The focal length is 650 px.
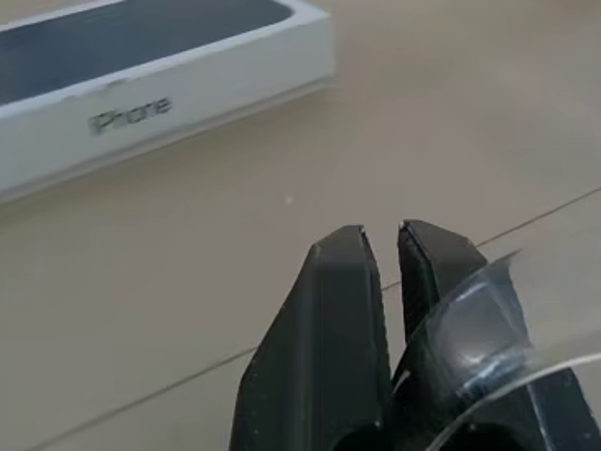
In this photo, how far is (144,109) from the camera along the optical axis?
22.6 centimetres

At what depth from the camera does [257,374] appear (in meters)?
0.070

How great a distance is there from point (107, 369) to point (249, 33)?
0.139 metres

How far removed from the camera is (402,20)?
12.58 inches

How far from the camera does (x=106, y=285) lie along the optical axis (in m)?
0.185

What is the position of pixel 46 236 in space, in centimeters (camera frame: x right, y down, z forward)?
(-7.9, 0.3, 20.5)

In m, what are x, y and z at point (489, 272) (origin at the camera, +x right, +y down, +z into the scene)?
(0.023, 0.006, 0.077)

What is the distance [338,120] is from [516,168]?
7.0cm

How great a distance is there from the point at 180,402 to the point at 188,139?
0.385ft

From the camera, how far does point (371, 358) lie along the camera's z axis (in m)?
0.067

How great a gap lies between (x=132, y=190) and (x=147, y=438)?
0.324ft

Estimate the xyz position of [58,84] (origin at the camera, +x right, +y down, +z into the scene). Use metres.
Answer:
(-0.080, -0.047, 0.217)

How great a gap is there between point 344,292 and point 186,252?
12.4cm

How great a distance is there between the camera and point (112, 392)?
0.510ft

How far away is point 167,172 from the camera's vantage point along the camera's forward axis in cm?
22.8

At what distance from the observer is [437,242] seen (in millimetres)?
90

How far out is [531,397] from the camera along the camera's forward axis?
0.063 meters
